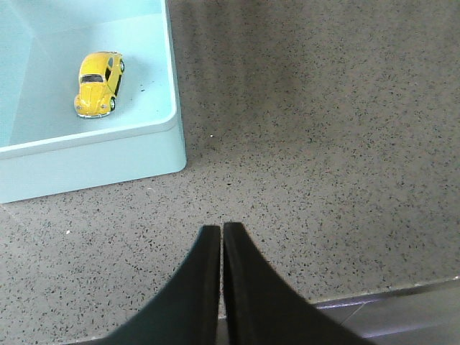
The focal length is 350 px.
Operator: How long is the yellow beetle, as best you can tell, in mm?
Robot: 89 millimetres
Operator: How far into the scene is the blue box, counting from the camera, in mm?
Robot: 326 millimetres
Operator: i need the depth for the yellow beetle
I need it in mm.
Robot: 449 millimetres
